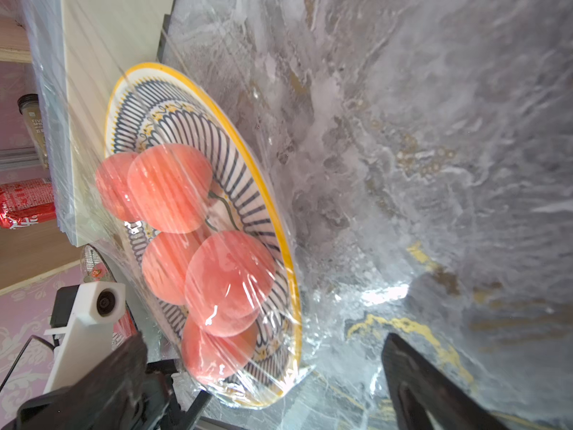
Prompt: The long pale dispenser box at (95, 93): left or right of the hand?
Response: Left

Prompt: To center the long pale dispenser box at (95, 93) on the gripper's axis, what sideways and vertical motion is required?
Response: Left by 0.112 m, up by 0.081 m

